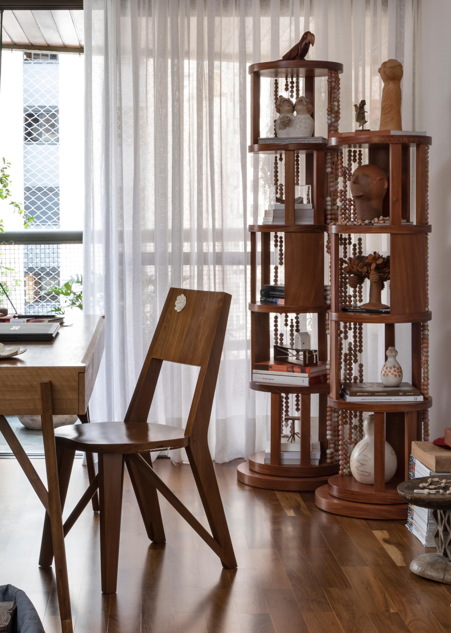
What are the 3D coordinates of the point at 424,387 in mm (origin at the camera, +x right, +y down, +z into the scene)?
(838, 299, 4065)

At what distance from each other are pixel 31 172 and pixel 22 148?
22cm

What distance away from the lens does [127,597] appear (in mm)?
2998

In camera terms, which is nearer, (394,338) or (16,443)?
(16,443)

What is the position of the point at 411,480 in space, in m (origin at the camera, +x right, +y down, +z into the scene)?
(0.66, 0.58, 3.39)

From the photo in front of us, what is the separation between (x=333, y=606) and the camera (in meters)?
2.94

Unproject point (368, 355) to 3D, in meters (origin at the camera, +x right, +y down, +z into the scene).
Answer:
(0.73, 0.20, 4.96)

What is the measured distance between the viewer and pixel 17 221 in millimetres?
8170

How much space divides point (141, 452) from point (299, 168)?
6.58 feet

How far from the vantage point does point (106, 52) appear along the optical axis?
4.84 meters

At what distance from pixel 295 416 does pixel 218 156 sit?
138 cm

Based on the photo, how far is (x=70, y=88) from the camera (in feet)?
27.3

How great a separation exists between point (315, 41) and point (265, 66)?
0.71m

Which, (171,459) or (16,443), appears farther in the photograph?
(171,459)

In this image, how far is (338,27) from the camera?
4894mm

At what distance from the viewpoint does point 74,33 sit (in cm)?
760

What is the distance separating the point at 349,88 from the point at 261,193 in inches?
26.9

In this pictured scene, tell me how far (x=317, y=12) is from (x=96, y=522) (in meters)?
2.77

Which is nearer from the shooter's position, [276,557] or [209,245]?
[276,557]

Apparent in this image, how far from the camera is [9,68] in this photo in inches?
330

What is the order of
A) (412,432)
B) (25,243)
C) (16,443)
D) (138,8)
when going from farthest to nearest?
(25,243), (138,8), (412,432), (16,443)

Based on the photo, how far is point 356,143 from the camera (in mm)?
4025

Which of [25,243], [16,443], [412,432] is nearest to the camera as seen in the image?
[16,443]
